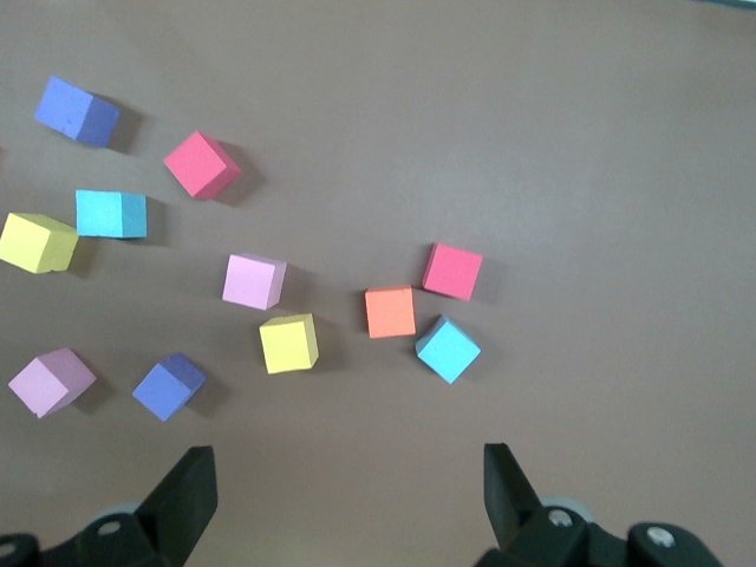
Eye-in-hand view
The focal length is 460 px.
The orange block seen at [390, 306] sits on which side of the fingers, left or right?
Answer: Going by the photo, right.
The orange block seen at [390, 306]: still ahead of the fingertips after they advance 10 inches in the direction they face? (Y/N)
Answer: Y
